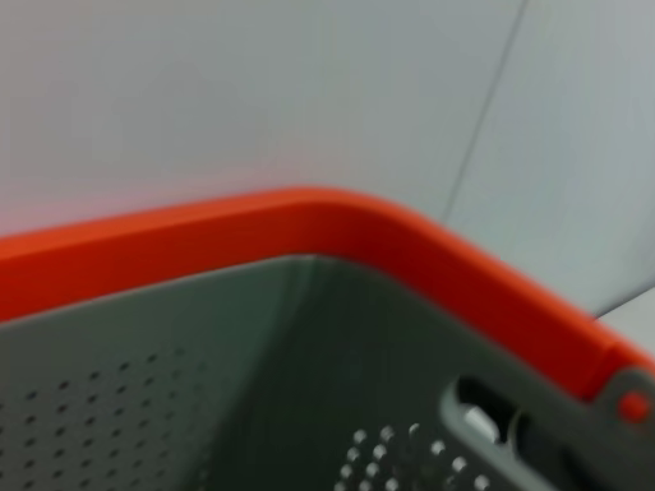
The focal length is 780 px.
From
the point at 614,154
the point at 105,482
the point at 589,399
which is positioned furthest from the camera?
the point at 614,154

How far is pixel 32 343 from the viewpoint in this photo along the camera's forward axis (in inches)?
8.87

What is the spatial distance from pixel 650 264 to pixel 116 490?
506 millimetres

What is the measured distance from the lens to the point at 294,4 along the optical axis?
231 mm

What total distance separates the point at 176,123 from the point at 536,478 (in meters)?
0.17

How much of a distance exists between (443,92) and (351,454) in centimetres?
14.8

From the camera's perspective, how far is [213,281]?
0.26 metres

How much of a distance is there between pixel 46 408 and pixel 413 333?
124mm

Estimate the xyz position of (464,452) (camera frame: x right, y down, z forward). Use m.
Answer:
(0.049, 0.074, 0.278)

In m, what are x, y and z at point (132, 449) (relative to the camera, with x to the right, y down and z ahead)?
(-0.070, 0.073, 0.279)

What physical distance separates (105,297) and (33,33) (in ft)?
0.27

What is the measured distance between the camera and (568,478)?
284 mm

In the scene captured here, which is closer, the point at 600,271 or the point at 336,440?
the point at 336,440

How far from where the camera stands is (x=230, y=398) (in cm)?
29.8

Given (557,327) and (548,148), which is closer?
(557,327)

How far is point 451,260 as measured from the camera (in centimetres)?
26.4

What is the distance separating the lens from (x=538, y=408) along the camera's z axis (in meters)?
0.25

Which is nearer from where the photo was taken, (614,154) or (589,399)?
(589,399)

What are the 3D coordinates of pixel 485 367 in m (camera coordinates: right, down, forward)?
(0.054, 0.042, 0.264)

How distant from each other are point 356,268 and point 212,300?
5.4 centimetres

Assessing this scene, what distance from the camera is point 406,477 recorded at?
294mm

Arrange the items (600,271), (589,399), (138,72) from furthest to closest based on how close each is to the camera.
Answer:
(600,271)
(589,399)
(138,72)

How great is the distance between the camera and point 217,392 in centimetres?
29.2
